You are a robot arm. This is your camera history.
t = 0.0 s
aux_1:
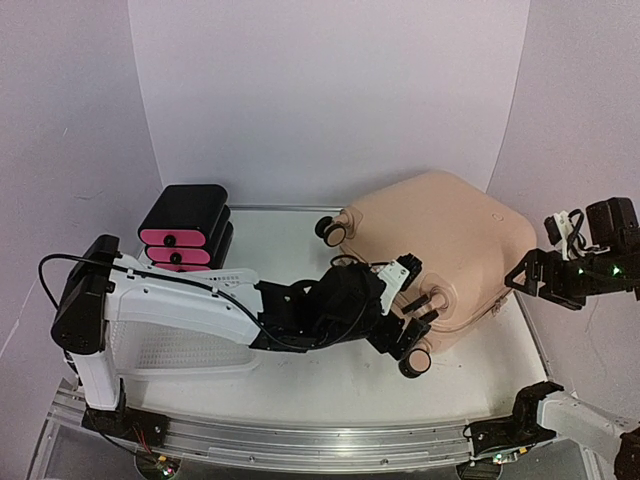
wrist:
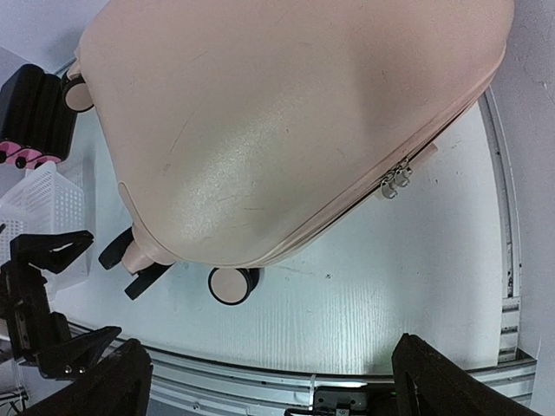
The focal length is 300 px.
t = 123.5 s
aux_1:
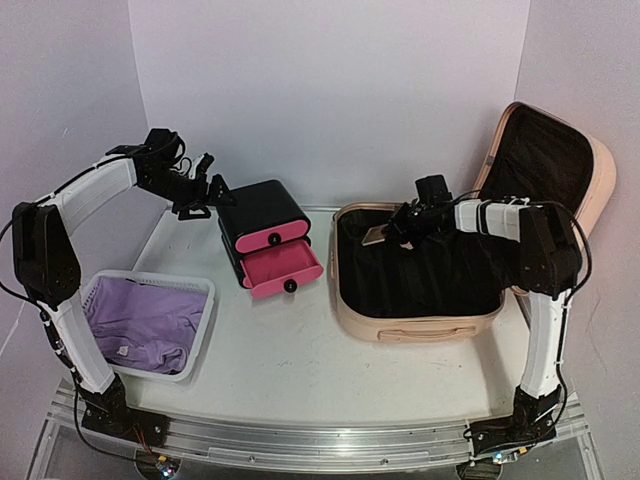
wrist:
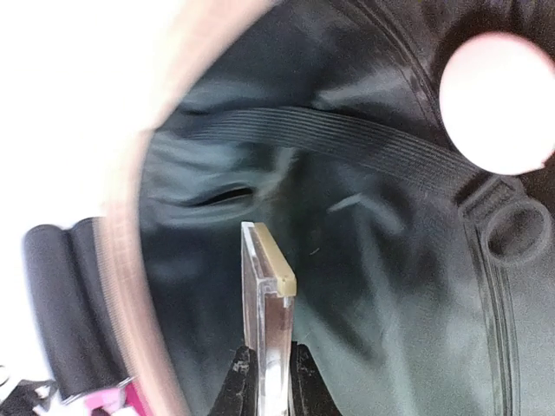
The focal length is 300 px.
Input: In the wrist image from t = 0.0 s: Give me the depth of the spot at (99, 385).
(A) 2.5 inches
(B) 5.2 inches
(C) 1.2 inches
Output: (A) 2.5 inches
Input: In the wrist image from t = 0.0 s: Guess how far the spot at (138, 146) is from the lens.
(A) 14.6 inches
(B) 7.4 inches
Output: (B) 7.4 inches
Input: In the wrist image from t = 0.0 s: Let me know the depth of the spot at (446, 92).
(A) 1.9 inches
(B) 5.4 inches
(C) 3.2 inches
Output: (B) 5.4 inches
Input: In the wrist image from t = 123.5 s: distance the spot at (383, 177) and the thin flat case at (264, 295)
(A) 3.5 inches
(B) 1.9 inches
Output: (A) 3.5 inches
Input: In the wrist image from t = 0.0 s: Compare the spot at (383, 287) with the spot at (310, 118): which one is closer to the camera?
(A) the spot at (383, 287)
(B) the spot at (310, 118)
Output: (B) the spot at (310, 118)
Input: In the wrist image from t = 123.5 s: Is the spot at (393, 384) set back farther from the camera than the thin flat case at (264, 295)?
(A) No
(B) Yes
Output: (B) Yes
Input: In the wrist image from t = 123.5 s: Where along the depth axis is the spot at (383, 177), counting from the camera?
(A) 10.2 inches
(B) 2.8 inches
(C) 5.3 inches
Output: (C) 5.3 inches
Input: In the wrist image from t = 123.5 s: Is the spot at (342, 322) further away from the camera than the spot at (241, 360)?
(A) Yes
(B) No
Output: (A) Yes
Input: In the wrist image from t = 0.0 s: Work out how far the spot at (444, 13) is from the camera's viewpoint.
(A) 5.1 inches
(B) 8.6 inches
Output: (A) 5.1 inches
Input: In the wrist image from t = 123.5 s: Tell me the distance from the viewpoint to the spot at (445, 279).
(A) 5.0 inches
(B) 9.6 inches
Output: (A) 5.0 inches
